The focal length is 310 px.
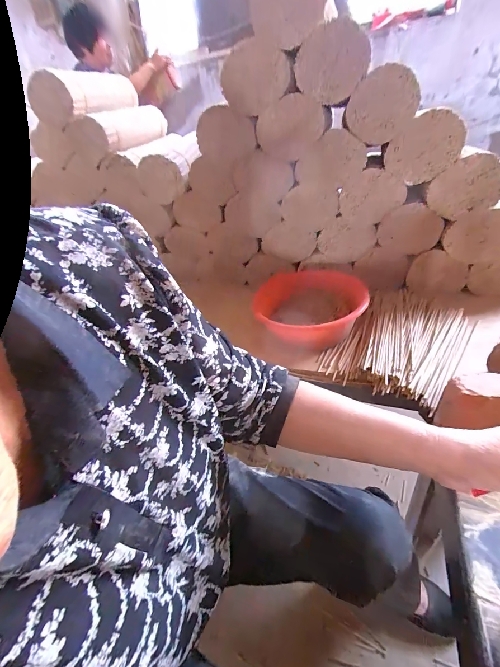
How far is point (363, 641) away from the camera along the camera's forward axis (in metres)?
0.636

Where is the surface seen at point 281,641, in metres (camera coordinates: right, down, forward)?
(0.067, 0.652, 0.663)

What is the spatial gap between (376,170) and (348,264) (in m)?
0.238

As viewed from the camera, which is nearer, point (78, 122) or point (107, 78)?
point (78, 122)

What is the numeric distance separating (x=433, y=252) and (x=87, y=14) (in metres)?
1.858

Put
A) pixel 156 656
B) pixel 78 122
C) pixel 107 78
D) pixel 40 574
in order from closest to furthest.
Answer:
pixel 40 574 → pixel 156 656 → pixel 78 122 → pixel 107 78

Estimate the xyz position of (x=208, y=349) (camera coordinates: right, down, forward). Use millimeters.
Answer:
(-43, 17, 330)

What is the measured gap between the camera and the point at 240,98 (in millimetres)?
660

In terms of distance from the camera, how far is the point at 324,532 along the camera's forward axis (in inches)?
16.12

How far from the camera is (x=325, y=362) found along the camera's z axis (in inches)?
26.01

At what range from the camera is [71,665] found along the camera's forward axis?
0.621 ft

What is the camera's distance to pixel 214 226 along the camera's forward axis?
918 millimetres

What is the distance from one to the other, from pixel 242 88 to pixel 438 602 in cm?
112.8

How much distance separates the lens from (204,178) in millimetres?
828

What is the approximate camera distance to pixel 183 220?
3.067ft

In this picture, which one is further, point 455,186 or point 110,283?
point 455,186

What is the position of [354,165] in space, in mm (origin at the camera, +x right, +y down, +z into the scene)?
(235, -379, 707)

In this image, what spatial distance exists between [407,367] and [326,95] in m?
0.561

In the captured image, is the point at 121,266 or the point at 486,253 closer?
the point at 121,266

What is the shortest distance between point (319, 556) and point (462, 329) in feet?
1.779

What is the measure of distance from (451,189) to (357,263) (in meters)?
0.258

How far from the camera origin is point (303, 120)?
2.186ft

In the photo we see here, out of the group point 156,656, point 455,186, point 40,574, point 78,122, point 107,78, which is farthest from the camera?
point 107,78
